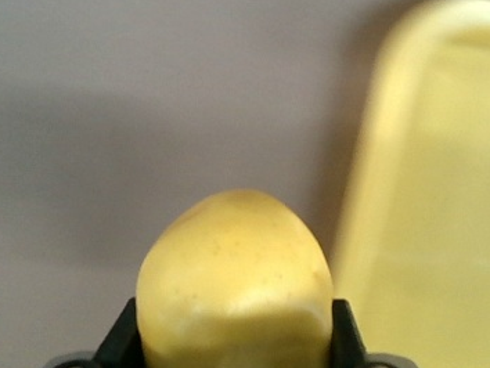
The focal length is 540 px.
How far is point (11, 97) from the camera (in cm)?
26.2
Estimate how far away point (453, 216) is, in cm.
29.3
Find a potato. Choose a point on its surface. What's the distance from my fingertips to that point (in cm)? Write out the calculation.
Where the fingertips would meet: at (239, 349), depth ≈ 16.4 cm
Potato: at (234, 327), depth ≈ 12.8 cm
Forward = object depth - fingertip depth = 12.8 - 16.4 = -3.6 cm
Right of the fingertips ≈ 0.1 cm
Down from the fingertips ≈ -1.9 cm
Total distance = sqrt(forward^2 + right^2 + down^2) = sqrt((-3.6)^2 + 0.1^2 + (-1.9)^2) = 4.1 cm
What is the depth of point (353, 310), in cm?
30.5
